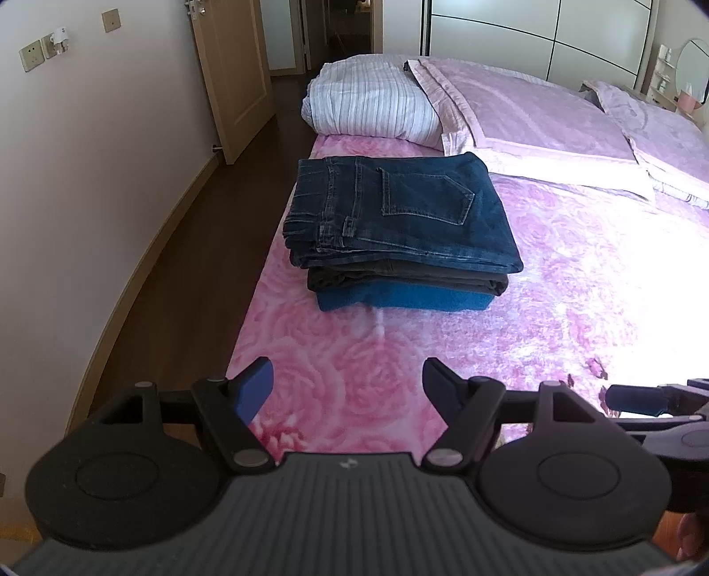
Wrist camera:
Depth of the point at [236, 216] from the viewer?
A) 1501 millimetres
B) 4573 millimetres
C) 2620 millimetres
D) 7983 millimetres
A
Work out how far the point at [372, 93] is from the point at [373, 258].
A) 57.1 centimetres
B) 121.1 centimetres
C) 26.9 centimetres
A
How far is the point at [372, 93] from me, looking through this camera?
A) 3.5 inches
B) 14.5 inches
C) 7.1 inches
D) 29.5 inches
D
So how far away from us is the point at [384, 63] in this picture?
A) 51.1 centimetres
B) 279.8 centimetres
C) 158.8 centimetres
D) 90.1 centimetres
D
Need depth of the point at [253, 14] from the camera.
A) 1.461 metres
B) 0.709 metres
A
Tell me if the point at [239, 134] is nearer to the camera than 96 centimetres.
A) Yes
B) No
B
